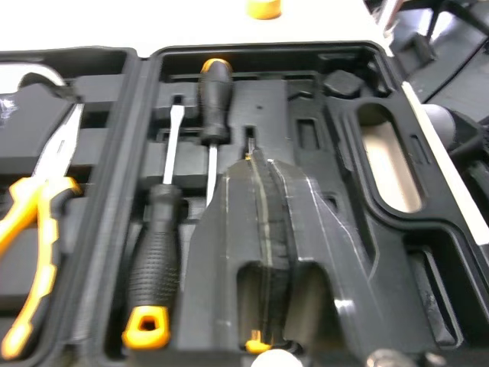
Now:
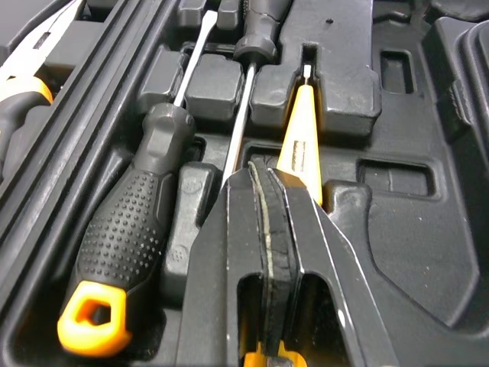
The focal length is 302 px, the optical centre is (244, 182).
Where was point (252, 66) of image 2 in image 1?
[213, 147]
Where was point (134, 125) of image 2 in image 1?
[141, 200]
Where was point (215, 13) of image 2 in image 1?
[181, 108]
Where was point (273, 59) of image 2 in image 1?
[225, 139]
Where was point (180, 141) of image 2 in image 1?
[175, 207]
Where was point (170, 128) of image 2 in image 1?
[168, 201]
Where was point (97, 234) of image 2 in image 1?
[136, 277]
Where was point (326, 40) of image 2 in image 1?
[259, 122]
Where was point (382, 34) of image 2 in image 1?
[296, 107]
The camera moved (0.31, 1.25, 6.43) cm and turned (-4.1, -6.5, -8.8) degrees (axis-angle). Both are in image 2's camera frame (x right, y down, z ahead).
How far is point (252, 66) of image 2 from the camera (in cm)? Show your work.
In image 1: (213, 147)
Lens distortion: small
Corrected for the turn = (213, 147) rotated by (4.1, 6.5, 8.8) degrees = (255, 123)
Shift in y = 123 - 66 = 57 px
Pixels from centre = 123 - 182 = -59 px
Depth = (focal length * move down - pixels from centre * move ahead) / shift = (302 * 1.25 - (-59) * 6.43) / 57 = (377.5 - (-379.37)) / 57 = 756.87 / 57 = 13.3 cm
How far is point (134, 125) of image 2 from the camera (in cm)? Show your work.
In image 1: (141, 200)
Lens distortion: small
Corrected for the turn = (141, 200) rotated by (4.1, 6.5, 8.8) degrees = (178, 165)
Shift in x = 178 - 134 = 44 px
Pixels from centre = 178 - 244 = -66 px
Depth = (focal length * move right - pixels from centre * move ahead) / shift = (302 * 0.31 - (-66) * 6.43) / 44 = (93.62 - (-424.38)) / 44 = 518 / 44 = 11.8 cm
